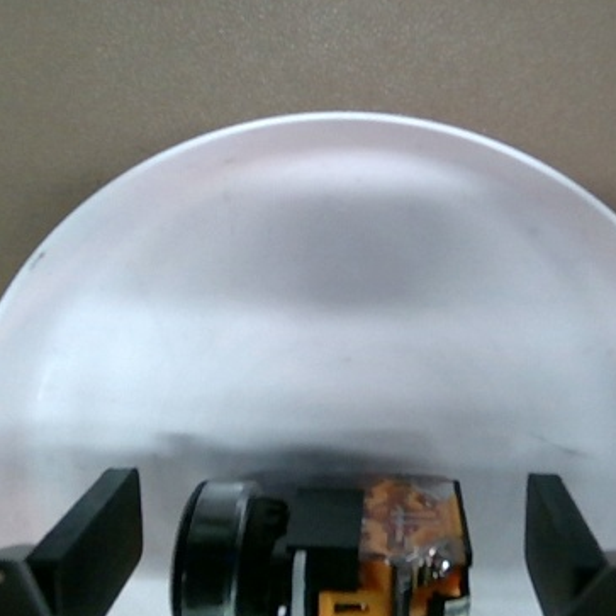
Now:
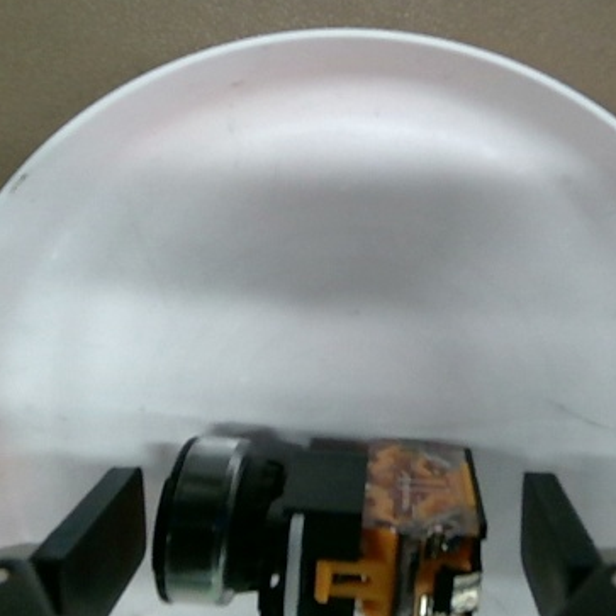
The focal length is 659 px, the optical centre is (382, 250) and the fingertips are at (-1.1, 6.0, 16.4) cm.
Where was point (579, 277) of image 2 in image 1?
[551, 318]
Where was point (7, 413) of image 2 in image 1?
[31, 442]
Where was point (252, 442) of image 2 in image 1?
[256, 483]
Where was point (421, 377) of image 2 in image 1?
[411, 412]
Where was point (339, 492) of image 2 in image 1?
[337, 527]
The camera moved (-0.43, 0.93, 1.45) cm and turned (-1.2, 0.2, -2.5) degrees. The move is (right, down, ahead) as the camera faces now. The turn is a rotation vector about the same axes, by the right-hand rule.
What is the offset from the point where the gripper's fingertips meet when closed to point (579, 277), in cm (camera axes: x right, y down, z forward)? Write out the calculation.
Match in image 1: (551, 318)
Lens distortion: small
Corrected for the turn = (551, 318) rotated by (1.2, -0.2, 2.5) degrees = (545, 311)
Disparity in x = 545 - 579 = -34 px
Pixels from centre = 545 - 382 = 163 px
Depth = (focal length × move right - pixels from centre × move ahead) / disparity = (659 × (-0.43) - 163 × 1.45) / (-34) = (-283.37 - 236.35) / (-34) = -519.72 / (-34) = 15.3 cm
Right of the camera = (x - centre x) × depth / focal length = (579 - 382) × 15.3 / 659 = 4.6 cm
Down from the camera = (y - centre y) × depth / focal length = (277 - 250) × 15.3 / 659 = 0.6 cm
From the fingertips = (right, down, depth) - fingertips = (4.6, 0.6, 15.3) - (-1.1, 6.0, 16.4) = (5.7, -5.4, -1.1) cm
Between the fingers? no
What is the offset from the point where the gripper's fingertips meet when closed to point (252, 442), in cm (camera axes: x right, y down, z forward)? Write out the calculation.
Match in image 1: (256, 483)
Lens distortion: small, but there's too little parallax to triangulate reliably
Depth by eye ≈ 14.8 cm
Right of the camera = (x - centre x) × depth / focal length = (252 - 382) × 14.8 / 659 = -2.9 cm
Down from the camera = (y - centre y) × depth / focal length = (442 - 250) × 14.8 / 659 = 4.3 cm
From the fingertips = (right, down, depth) - fingertips = (-2.9, 4.3, 14.8) - (-1.1, 6.0, 16.4) = (-1.8, -1.7, -1.6) cm
Between the fingers? no
